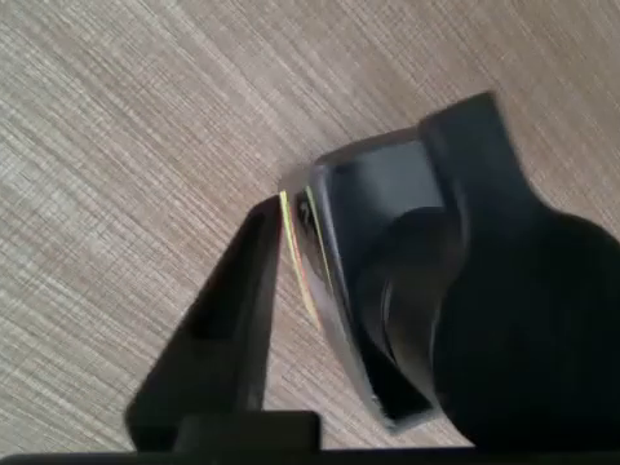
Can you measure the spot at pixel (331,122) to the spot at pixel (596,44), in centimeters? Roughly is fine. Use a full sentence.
The spot at pixel (331,122) and the spot at pixel (596,44) sit about 13 centimeters from each other.
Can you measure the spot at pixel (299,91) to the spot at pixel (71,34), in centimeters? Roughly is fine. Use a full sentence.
The spot at pixel (299,91) and the spot at pixel (71,34) sit about 8 centimeters from each other.
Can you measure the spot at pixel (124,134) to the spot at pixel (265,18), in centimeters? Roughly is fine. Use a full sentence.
The spot at pixel (124,134) and the spot at pixel (265,18) sit about 7 centimeters from each other.
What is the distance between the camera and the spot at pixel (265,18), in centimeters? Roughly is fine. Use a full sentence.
The spot at pixel (265,18) is at a depth of 16 centimeters.
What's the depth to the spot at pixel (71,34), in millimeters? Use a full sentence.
The spot at pixel (71,34) appears at a camera distance of 144 millimeters.
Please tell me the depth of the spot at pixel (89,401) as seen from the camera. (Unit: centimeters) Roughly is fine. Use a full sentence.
From the viewpoint of this photo, the spot at pixel (89,401) is 16 centimeters away.
